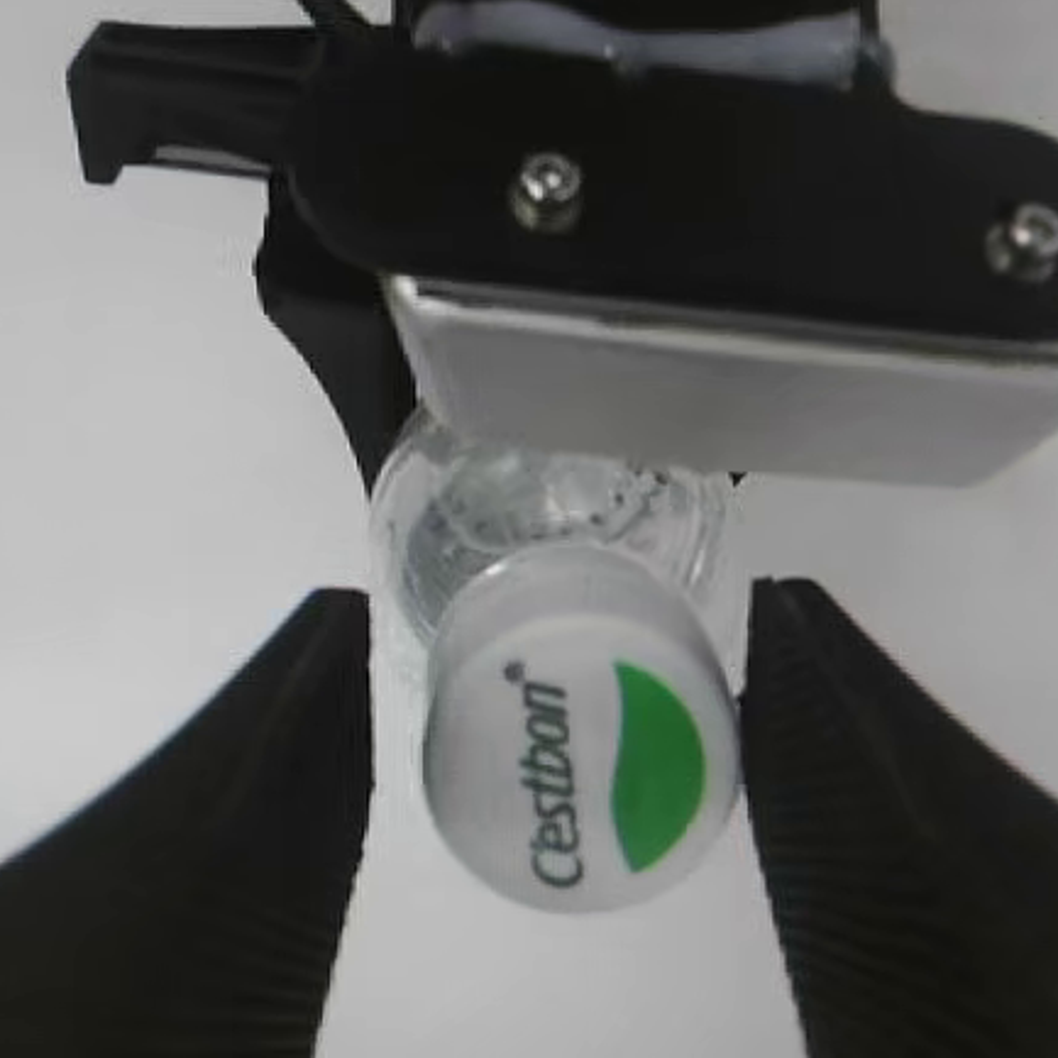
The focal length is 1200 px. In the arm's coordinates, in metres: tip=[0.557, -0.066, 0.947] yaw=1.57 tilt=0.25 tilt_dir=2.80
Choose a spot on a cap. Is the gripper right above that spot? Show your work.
Cap: pixel (575, 731)
Where the gripper would land: (564, 678)
Gap right in the image ≈ 0.000 m
Gap up in the image ≈ -0.002 m
Image right, in the arm's axes = (cos(yaw), sin(yaw)) = (cos(1.57), sin(1.57)) = (0.001, 1.000)
Image up, in the arm's axes = (-sin(yaw), cos(yaw)) = (-1.000, 0.001)
Move = gap right * image right + gap up * image up = 0.000 * (0.001, 1.000) + (-0.002) * (-1.000, 0.001) = (0.002, 0.000) m
Target = tip + move = (0.557, -0.066) + (0.002, 0.000) = (0.559, -0.066) m
Length of the move = sqrt(0.002^2 + 0.000^2) = 0.002 m
Lined up (within 0.02 m)? 0.002 < 0.02, so yes
